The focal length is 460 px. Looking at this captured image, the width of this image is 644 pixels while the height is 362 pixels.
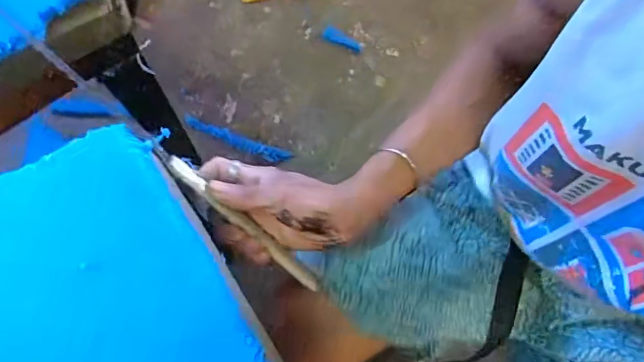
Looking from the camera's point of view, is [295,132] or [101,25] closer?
[101,25]

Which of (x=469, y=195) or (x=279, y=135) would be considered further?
(x=279, y=135)

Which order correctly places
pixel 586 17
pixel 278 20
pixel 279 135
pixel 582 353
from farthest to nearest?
1. pixel 278 20
2. pixel 279 135
3. pixel 582 353
4. pixel 586 17

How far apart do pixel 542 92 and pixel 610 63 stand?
0.172ft

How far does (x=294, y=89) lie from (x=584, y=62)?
638 millimetres

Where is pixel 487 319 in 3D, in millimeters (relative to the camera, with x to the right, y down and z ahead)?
(182, 153, 509)

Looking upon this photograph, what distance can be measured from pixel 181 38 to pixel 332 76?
0.310m

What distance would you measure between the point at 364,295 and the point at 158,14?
28.15 inches

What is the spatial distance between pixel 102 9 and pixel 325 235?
0.256 meters

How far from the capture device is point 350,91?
2.796 feet

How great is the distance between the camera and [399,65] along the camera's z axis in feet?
2.835

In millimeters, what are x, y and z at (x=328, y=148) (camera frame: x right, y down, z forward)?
(12, -55, 799)

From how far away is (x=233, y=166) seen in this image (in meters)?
0.375

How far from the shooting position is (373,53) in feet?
2.874

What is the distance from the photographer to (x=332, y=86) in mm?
855

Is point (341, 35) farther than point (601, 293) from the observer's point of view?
Yes

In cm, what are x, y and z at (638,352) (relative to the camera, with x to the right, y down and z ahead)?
(29.2, 15.8, 42.7)

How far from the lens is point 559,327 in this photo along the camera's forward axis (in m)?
0.486

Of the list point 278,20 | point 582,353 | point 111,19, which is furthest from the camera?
point 278,20

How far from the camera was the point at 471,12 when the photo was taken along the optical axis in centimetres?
89.3

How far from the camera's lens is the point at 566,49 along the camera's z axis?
253 mm

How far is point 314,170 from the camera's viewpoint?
0.787m

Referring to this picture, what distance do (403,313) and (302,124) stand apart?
438mm
